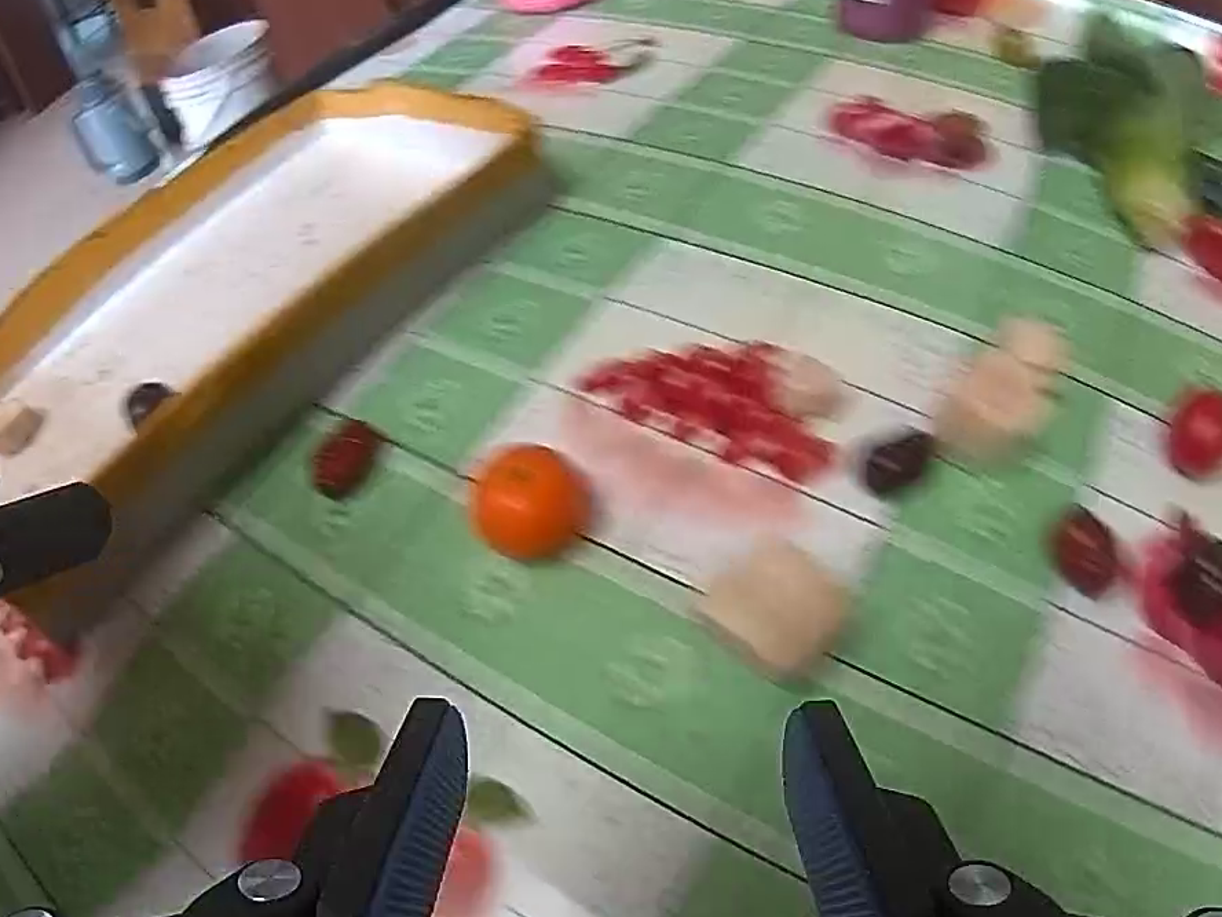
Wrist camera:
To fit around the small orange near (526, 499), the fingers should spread 0.035 meters.
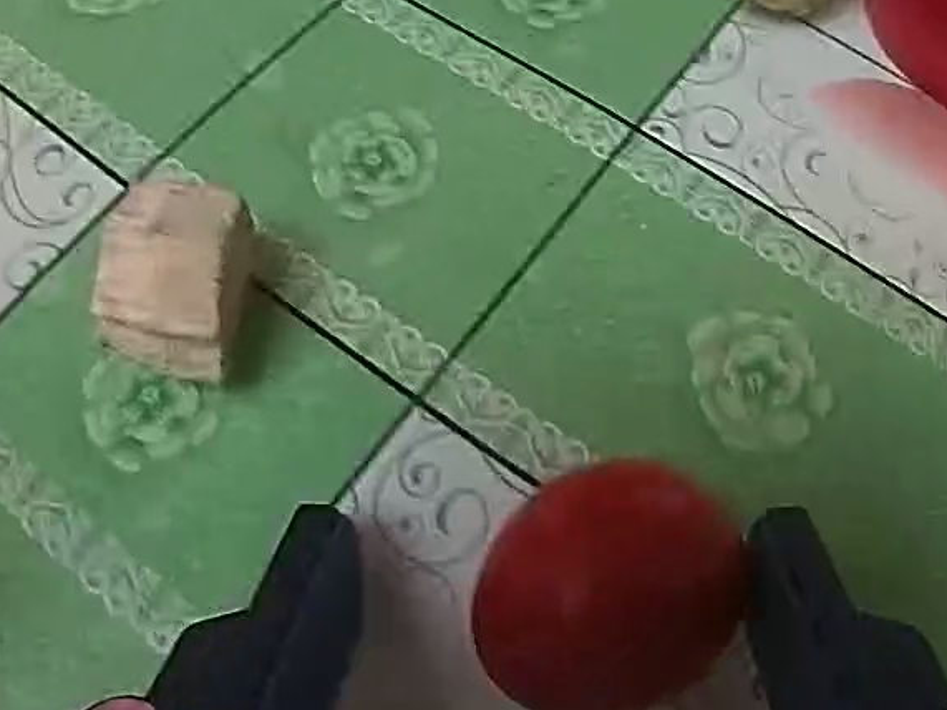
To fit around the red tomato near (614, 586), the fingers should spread 0.028 meters.
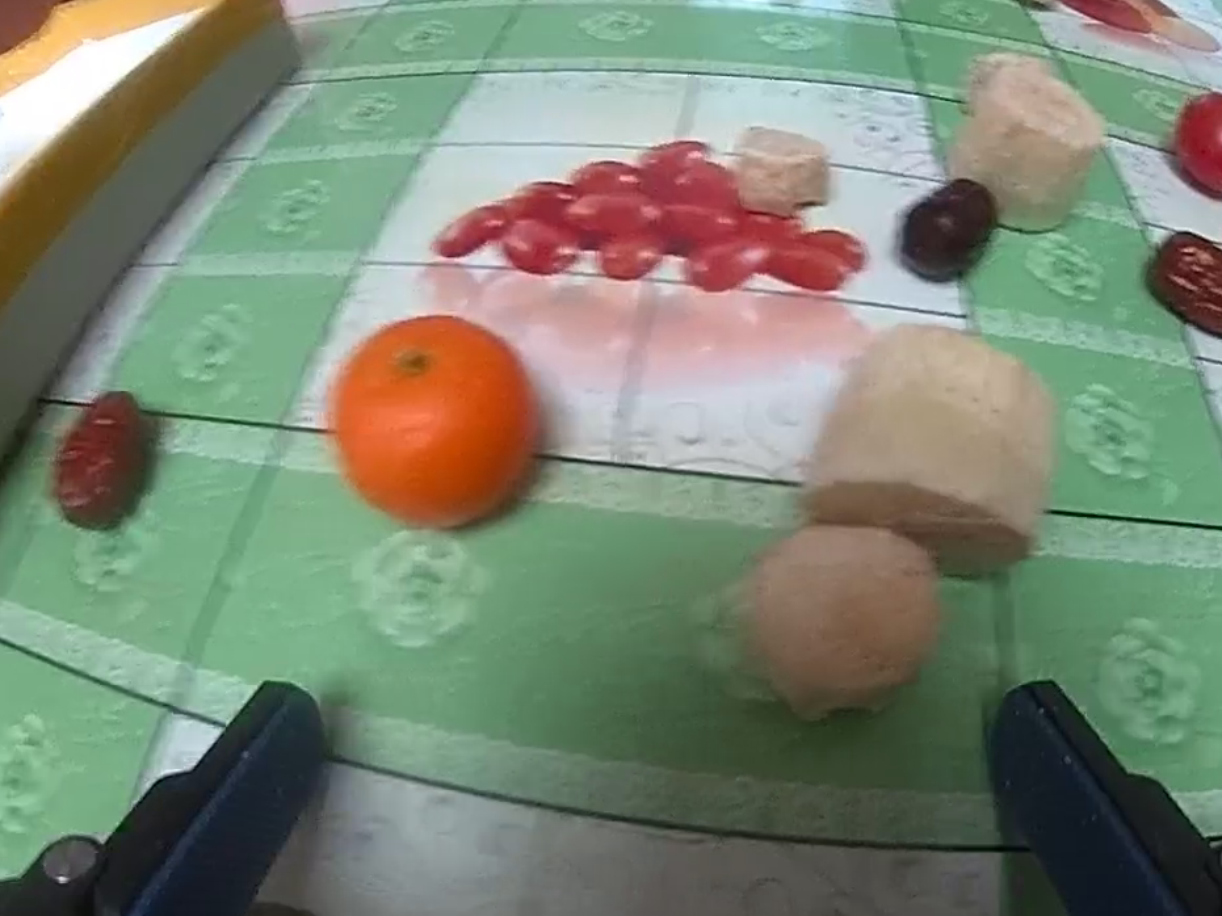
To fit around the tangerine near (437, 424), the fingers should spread 0.032 meters.
